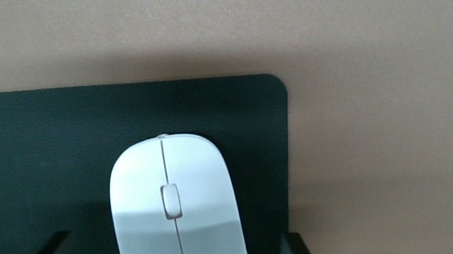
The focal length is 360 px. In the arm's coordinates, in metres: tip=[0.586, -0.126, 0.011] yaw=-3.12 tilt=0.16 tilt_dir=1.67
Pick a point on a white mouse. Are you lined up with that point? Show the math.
White mouse: pixel (180, 231)
Where the gripper would land: (178, 241)
Offset right in the picture ≈ 0.001 m
Offset up in the picture ≈ 0.005 m
Picture right, in the arm's axes = (cos(yaw), sin(yaw)) = (cos(-3.12), sin(-3.12)) = (-1.000, -0.022)
Picture up, in the arm's axes = (-sin(yaw), cos(yaw)) = (0.022, -1.000)
Move = offset right · picture right + offset up · picture up = 0.001 · (-1.000, -0.022) + 0.005 · (0.022, -1.000) = (-0.001, -0.005) m
New position = tip + move = (0.586, -0.126) + (-0.001, -0.005) = (0.585, -0.131) m
Length of the move = √((-0.001)² + (-0.005)²) = 0.005 m
Lined up (within 0.02 m)? 0.005 < 0.02, so yes
